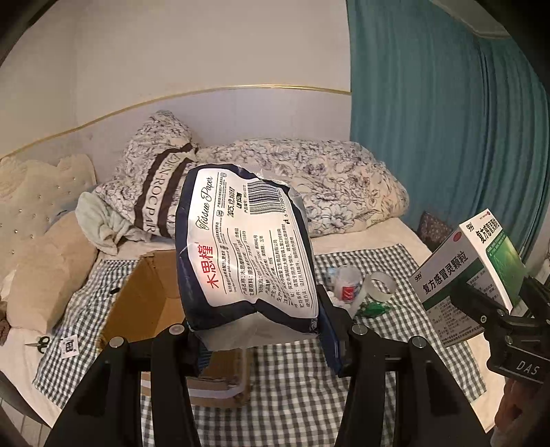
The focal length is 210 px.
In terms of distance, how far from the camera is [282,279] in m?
0.102

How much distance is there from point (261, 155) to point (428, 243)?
5.537 feet

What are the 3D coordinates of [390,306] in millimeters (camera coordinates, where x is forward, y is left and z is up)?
(438, -305, -174)

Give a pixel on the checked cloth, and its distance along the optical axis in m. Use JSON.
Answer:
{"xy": [405, 330], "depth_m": 0.377}

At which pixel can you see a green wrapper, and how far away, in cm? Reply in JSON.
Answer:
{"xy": [375, 307], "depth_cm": 42.2}

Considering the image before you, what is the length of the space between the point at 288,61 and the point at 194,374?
4.678 ft

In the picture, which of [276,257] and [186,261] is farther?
[276,257]

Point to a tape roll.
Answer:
(381, 287)

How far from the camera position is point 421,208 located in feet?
5.145

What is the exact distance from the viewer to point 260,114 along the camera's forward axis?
1.148 meters

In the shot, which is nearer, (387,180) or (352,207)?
(352,207)

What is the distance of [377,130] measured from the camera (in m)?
1.205

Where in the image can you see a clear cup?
[347, 285]

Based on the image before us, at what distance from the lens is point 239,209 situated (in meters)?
0.124

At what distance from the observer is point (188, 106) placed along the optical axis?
1.098m

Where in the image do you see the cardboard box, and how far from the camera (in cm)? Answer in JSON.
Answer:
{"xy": [151, 295], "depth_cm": 41.8}

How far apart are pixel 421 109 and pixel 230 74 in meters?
1.400

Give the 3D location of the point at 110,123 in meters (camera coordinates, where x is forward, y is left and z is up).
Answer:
(1.088, 1.163, 0.832)

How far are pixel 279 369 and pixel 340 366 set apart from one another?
0.347 meters

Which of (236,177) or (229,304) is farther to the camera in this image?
(236,177)

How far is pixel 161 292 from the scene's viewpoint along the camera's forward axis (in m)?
0.464

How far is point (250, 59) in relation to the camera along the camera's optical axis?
0.949 m

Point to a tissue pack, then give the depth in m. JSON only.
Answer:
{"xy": [243, 247], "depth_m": 0.107}
